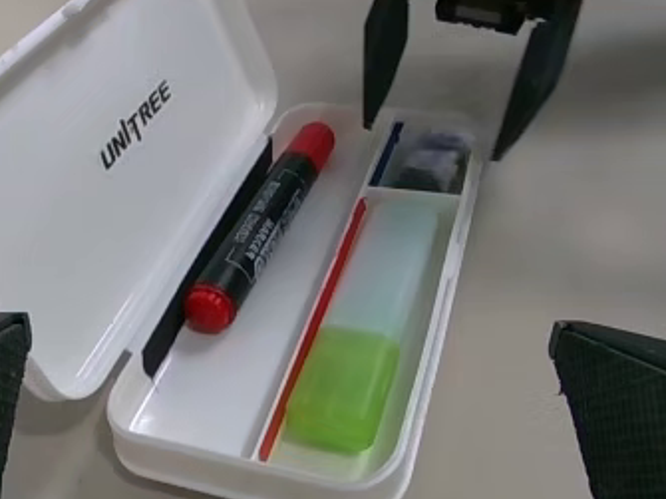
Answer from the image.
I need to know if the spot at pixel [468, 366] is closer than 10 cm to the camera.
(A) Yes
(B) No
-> B
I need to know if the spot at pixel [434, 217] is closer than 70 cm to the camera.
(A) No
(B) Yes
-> B
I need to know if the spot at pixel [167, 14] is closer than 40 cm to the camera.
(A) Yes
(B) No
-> A
